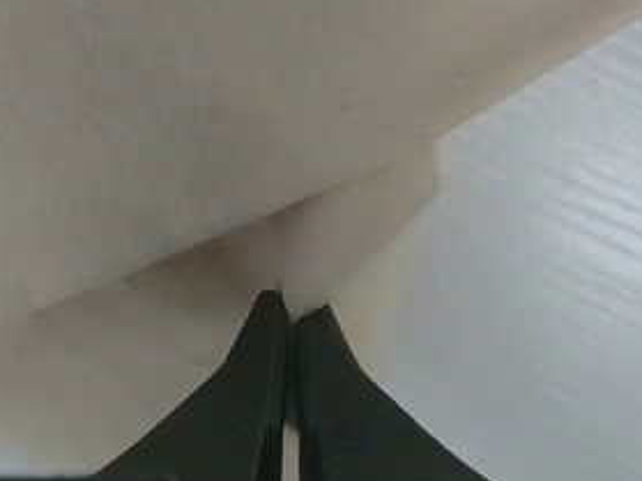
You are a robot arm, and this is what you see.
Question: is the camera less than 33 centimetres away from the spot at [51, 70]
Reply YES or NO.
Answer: YES

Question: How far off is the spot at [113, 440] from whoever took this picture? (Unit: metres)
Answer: Maybe 0.22 metres.

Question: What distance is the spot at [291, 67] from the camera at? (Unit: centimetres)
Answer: The depth is 16 centimetres.

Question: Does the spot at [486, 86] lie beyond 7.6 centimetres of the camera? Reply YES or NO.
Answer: YES

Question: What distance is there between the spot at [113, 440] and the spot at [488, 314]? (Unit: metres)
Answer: The distance is about 0.09 metres.

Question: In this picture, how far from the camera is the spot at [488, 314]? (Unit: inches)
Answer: About 9 inches from the camera.

